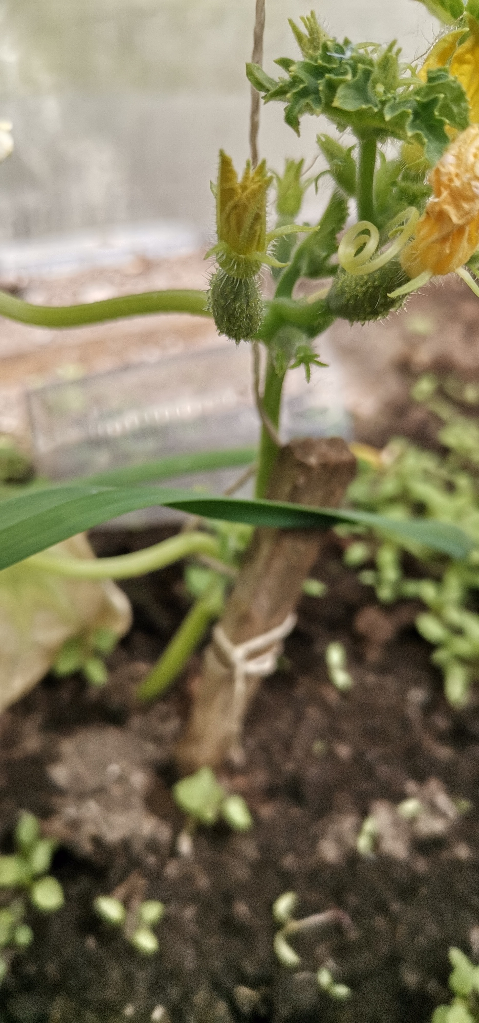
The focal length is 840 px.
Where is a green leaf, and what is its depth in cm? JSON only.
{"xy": [371, 94], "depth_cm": 21.3}
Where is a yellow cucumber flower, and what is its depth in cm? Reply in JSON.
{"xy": [242, 248], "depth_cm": 22.7}
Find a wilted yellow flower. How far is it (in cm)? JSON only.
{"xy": [241, 217], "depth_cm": 22.1}
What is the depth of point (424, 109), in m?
0.212
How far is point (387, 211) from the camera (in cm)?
24.6
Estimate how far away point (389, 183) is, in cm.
24.4
